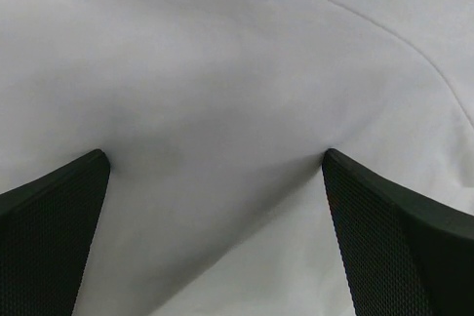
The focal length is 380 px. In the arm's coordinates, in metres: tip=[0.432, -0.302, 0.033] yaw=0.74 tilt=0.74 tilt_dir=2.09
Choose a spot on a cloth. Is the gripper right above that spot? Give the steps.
Cloth: at (226, 18)
Spot straight below the gripper: (211, 156)
Offset right in the picture ≈ 0.007 m
Offset up in the picture ≈ 0.054 m
Picture right, in the arm's axes = (cos(yaw), sin(yaw)) = (cos(0.74), sin(0.74)) = (0.738, 0.674)
Picture up, in the arm's axes = (-sin(yaw), cos(yaw)) = (-0.674, 0.738)
Move = offset right * picture right + offset up * picture up = 0.007 * (0.738, 0.674) + 0.054 * (-0.674, 0.738) = (-0.031, 0.045) m
Goal = tip + move = (0.432, -0.302) + (-0.031, 0.045) = (0.401, -0.257) m
Distance to move = sqrt((-0.031)^2 + 0.045^2) = 0.055 m
Lined up (within 0.02 m)? 0.055 >= 0.02, so no
